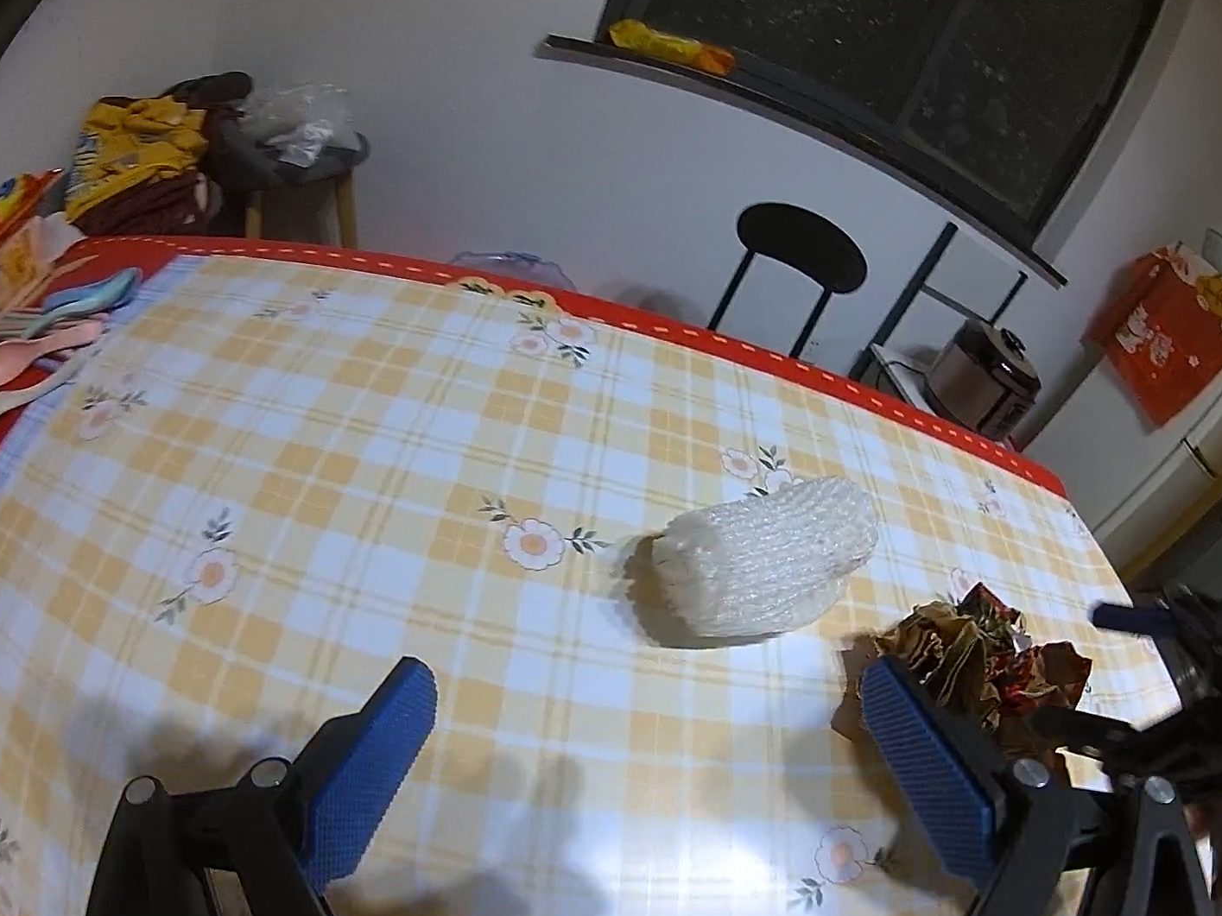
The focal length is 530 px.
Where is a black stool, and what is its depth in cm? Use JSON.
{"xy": [802, 239], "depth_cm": 80.7}
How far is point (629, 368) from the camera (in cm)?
37.5
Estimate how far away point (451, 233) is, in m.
0.984
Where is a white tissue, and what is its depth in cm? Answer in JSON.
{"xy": [763, 563], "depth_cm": 22.9}
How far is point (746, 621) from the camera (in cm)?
23.1
